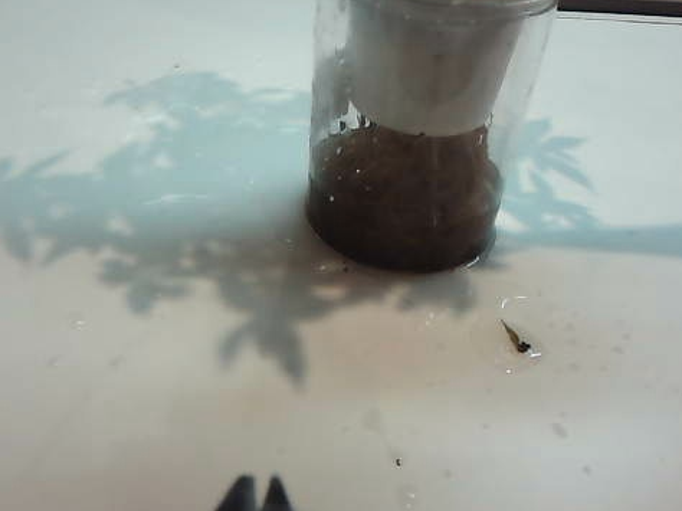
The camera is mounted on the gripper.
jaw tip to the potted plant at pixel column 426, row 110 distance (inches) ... 8.2
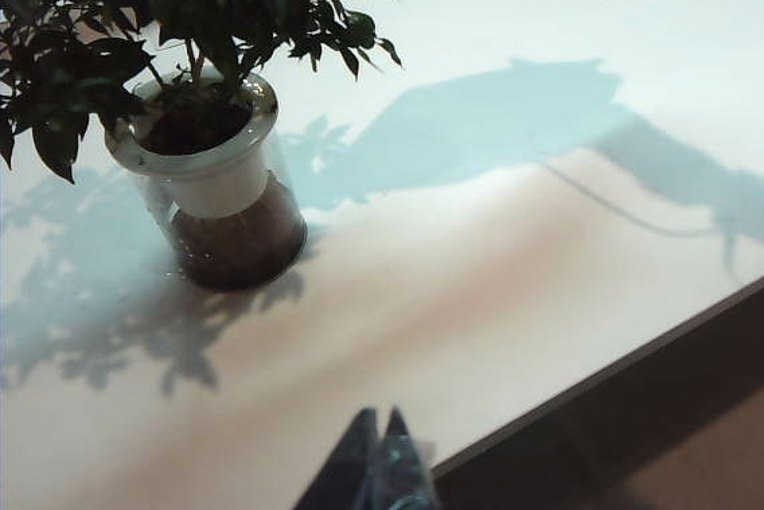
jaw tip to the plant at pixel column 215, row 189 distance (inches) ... 13.6
